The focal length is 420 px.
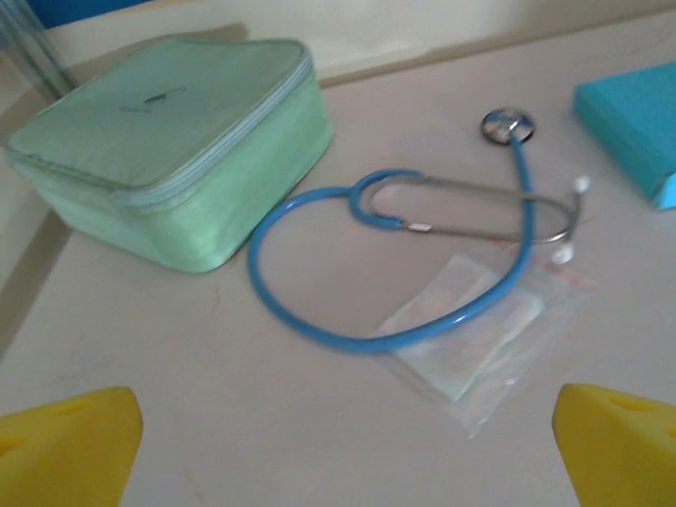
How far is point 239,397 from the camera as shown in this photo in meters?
0.267

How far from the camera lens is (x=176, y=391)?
11.02 inches

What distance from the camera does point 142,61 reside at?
0.458 m

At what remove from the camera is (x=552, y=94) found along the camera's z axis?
405 millimetres

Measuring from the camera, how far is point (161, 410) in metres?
0.274

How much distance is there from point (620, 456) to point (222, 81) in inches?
15.42

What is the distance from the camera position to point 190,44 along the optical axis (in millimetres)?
456

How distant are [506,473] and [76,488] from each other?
0.657 feet

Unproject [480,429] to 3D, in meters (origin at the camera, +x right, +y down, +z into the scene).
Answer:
(0.077, 0.096, 0.224)

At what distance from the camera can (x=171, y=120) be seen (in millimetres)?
345

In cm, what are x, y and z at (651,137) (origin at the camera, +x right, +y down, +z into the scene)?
(22.6, -8.3, 29.7)

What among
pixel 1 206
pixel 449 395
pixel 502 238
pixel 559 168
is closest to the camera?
pixel 449 395

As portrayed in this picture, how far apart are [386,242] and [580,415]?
24.7 cm

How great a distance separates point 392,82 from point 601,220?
29.0 centimetres

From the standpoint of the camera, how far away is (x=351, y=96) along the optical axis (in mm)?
489

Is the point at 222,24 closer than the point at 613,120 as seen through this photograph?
No

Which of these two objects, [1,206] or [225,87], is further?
[1,206]
